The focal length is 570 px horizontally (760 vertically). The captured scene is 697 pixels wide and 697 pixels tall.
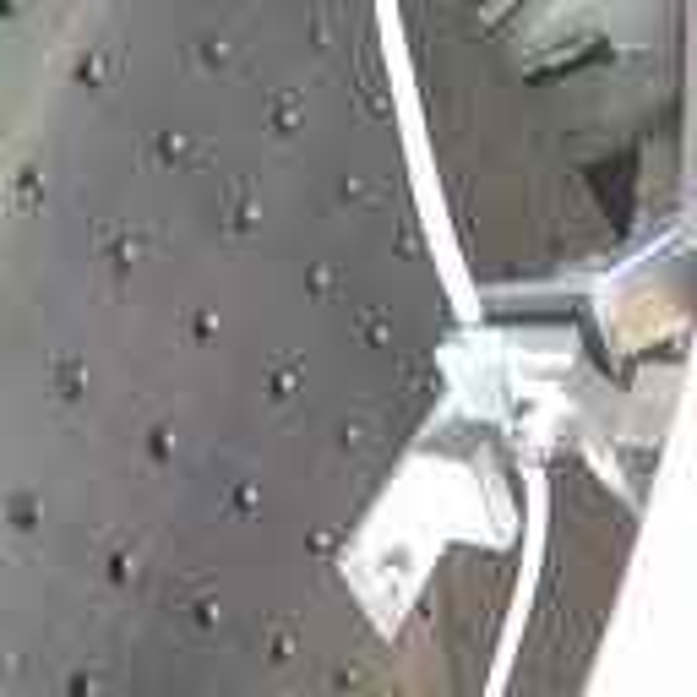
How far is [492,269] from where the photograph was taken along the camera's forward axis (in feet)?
0.673

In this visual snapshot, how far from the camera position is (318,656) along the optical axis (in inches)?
6.14

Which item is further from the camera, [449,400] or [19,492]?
[449,400]

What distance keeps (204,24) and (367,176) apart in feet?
0.196

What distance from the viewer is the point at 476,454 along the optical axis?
155 millimetres

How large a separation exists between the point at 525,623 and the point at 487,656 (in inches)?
0.97

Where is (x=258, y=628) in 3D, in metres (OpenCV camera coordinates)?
(-0.023, 0.057, 0.145)

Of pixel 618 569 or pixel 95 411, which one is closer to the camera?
pixel 95 411

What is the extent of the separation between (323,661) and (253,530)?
0.039 meters

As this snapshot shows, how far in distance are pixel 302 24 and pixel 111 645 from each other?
13.7cm

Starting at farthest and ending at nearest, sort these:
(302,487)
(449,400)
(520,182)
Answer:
(520,182) > (449,400) > (302,487)

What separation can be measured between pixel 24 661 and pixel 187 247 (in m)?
0.084

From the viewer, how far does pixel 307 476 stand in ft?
0.511

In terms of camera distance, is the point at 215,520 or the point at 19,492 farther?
the point at 215,520

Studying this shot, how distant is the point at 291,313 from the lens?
0.154 m

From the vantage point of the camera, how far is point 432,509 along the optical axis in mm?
179

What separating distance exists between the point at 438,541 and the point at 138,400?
4.01 inches

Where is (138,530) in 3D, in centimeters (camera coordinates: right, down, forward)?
(-4.9, 3.3, 12.7)

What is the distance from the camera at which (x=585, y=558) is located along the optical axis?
0.242 m

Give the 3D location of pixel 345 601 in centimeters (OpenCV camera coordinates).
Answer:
(0.1, 5.6, 16.2)

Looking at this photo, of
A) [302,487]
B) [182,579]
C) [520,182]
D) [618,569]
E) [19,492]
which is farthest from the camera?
[618,569]

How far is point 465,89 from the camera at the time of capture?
200 millimetres

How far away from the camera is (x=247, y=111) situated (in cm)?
14.8
